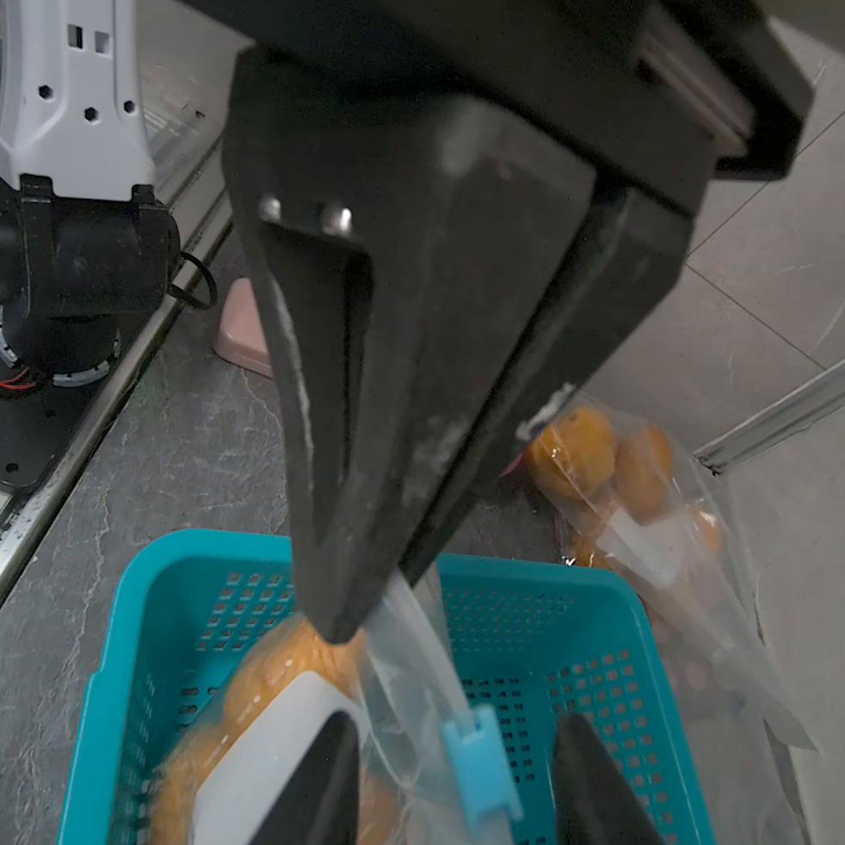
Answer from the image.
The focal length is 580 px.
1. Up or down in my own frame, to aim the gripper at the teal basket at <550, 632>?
Down.
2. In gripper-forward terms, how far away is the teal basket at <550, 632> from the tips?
268 mm.
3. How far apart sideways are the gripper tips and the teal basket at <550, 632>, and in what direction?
Right: 62 mm.
